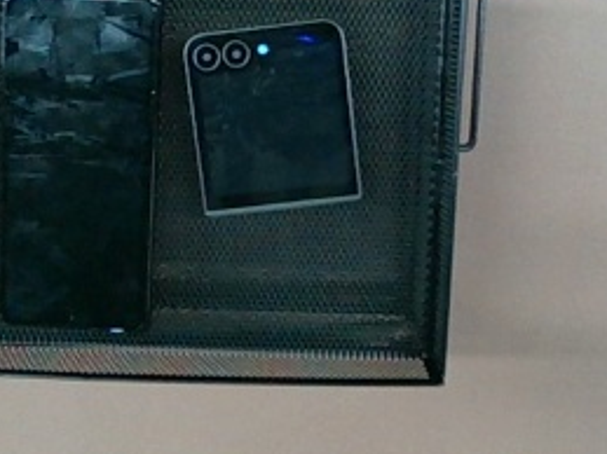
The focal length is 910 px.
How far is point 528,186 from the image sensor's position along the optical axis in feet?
1.820

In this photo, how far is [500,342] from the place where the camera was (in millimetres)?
578

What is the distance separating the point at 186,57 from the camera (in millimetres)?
399

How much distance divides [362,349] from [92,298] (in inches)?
5.18

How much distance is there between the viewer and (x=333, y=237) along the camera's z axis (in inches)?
21.70

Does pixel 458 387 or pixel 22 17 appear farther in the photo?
pixel 458 387

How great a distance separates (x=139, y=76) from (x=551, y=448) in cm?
36.8

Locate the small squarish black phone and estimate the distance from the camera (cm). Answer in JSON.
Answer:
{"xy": [270, 113], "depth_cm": 40.2}

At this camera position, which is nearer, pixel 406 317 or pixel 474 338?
pixel 406 317

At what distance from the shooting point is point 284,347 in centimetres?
44.7

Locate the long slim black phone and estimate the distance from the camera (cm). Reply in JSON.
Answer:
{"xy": [83, 162], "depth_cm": 40.8}

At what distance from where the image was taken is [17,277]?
0.423 m

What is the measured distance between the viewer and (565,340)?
57.8cm

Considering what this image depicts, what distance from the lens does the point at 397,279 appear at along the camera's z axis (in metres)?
0.550

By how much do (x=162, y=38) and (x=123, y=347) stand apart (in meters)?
0.147

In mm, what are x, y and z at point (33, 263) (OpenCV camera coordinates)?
(-125, 16, 421)

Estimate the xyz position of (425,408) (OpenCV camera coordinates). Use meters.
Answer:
(0.077, 0.115, 0.588)

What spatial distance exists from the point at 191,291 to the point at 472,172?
186 mm

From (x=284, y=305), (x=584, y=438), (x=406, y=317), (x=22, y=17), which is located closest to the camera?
(x=22, y=17)
